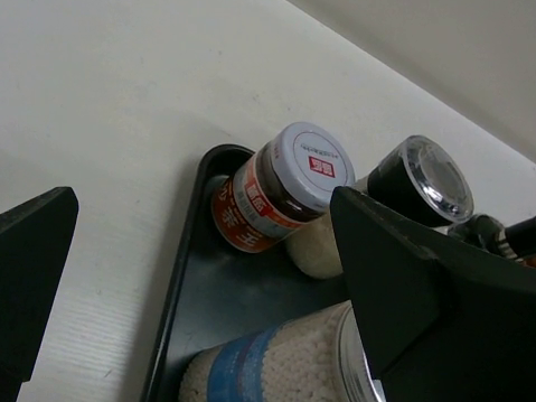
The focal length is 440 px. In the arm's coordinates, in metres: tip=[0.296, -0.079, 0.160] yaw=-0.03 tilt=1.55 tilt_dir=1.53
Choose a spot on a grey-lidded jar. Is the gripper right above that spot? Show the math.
Grey-lidded jar: pixel (285, 187)
Spot straight below the gripper: (72, 314)
Offset right in the picture ≈ 0.091 m
Offset up in the picture ≈ 0.068 m
Picture right, in the arm's axes = (cos(yaw), sin(yaw)) = (cos(-0.03), sin(-0.03)) = (1.000, -0.030)
Picture up, in the arm's axes = (-sin(yaw), cos(yaw)) = (0.030, 1.000)
Move = offset right × picture right + offset up × picture up = 0.091 × (1.000, -0.030) + 0.068 × (0.030, 1.000) = (0.093, 0.065) m
Goal = tip + move = (0.296, -0.079) + (0.093, 0.065) = (0.389, -0.014) m
Distance to move = √(0.093² + 0.065²) = 0.113 m
Lined up (within 0.02 m)? 0.113 ≥ 0.02, so no
